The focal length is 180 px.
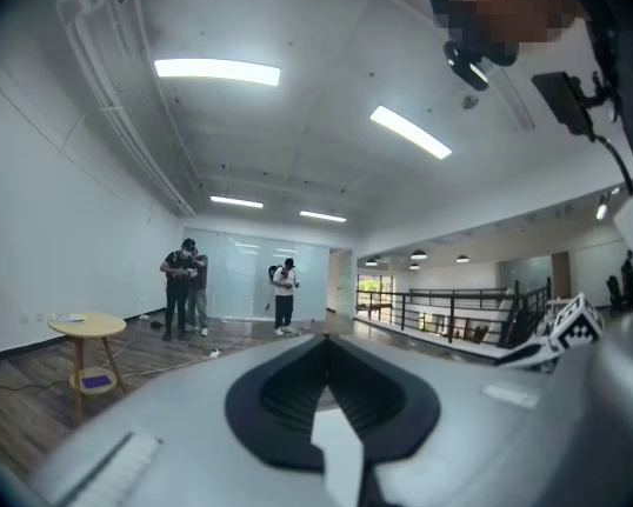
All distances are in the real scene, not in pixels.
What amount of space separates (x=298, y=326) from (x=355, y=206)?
349.7 centimetres

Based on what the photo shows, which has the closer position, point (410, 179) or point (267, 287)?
point (410, 179)

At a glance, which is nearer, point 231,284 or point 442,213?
point 442,213

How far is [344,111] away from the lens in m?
2.048

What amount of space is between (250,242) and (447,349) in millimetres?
4665

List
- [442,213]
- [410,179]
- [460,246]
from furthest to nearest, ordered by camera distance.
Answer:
1. [460,246]
2. [410,179]
3. [442,213]

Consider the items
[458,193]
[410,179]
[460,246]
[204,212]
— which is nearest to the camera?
[458,193]

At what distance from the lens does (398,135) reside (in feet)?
7.747

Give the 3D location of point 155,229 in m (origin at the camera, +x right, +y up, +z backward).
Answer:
(-3.259, 0.472, -2.890)

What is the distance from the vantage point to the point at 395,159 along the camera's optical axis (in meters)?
2.922

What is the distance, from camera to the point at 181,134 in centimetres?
229.7

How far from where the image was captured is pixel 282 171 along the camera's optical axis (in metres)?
3.558

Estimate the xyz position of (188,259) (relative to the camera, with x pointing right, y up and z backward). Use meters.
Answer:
(-1.919, -0.090, -2.352)

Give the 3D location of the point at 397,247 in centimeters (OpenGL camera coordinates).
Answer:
(184.3, 13.5, -384.1)

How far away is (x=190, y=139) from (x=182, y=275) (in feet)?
7.795

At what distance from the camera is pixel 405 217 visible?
11.895 feet

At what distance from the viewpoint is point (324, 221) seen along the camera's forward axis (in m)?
5.081

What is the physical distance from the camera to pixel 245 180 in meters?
3.571

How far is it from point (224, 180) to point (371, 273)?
15.838 ft

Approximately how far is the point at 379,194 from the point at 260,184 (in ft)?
9.537

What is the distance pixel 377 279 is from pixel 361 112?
4674 millimetres

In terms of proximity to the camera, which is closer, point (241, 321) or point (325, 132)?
point (325, 132)

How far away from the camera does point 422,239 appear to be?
3150 mm
